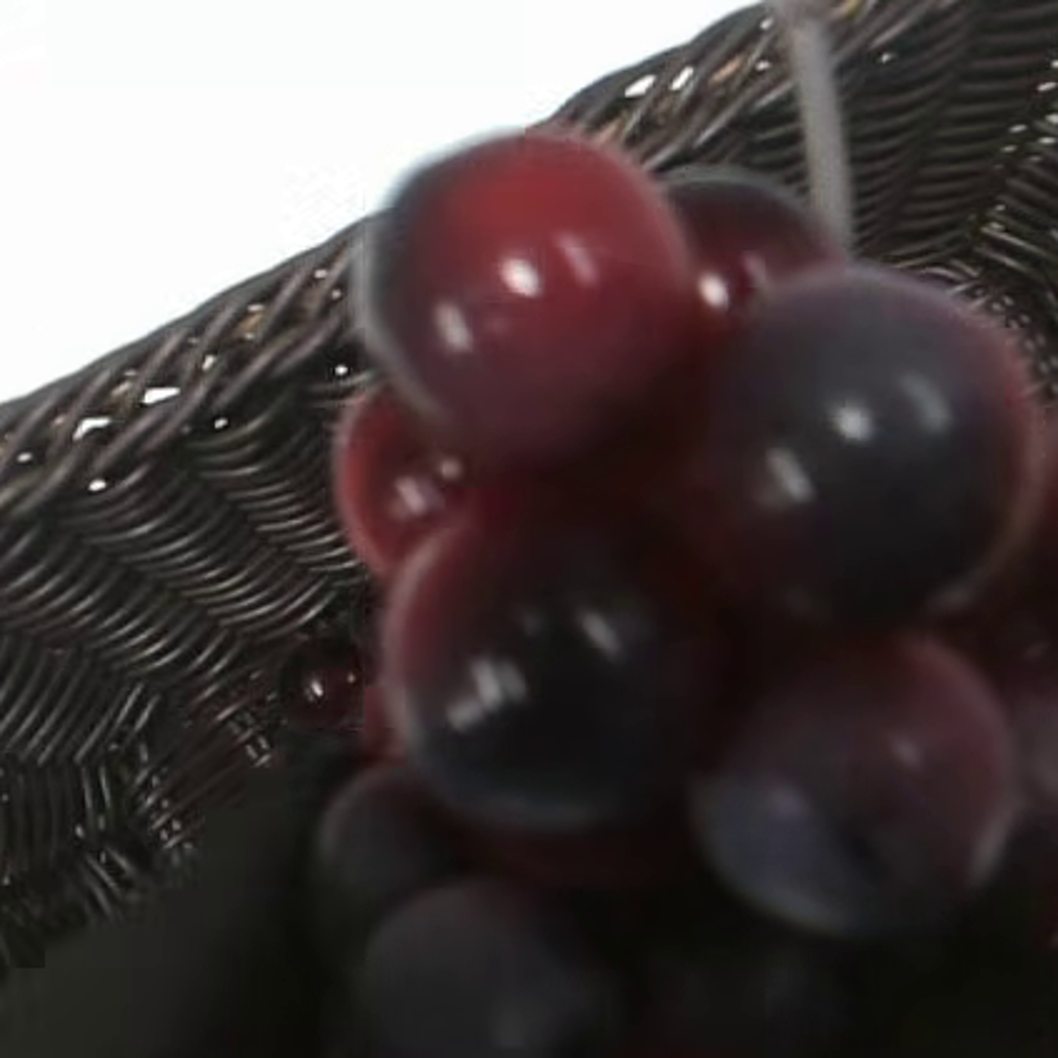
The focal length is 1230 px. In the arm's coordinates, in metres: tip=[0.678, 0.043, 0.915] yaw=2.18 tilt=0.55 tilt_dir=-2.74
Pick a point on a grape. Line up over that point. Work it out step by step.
Grape: pixel (726, 579)
Going straight down, the gripper lands at: (548, 811)
Gap right in the image ≈ 0.007 m
Gap up in the image ≈ 0.020 m
Image right, in the arm's axes = (cos(yaw), sin(yaw)) = (cos(2.18), sin(2.18)) = (-0.572, 0.820)
Image up, in the arm's axes = (-sin(yaw), cos(yaw)) = (-0.820, -0.572)
Move = gap right · image right + gap up · image up = 0.007 · (-0.572, 0.820) + 0.020 · (-0.820, -0.572) = (-0.020, -0.006) m
Goal = tip + move = (0.678, 0.043) + (-0.020, -0.006) = (0.658, 0.037) m
Length of the move = √((-0.020)² + (-0.006)²) = 0.021 m
Already lined up (within 0.02 m)? 0.021 ≥ 0.02, so no
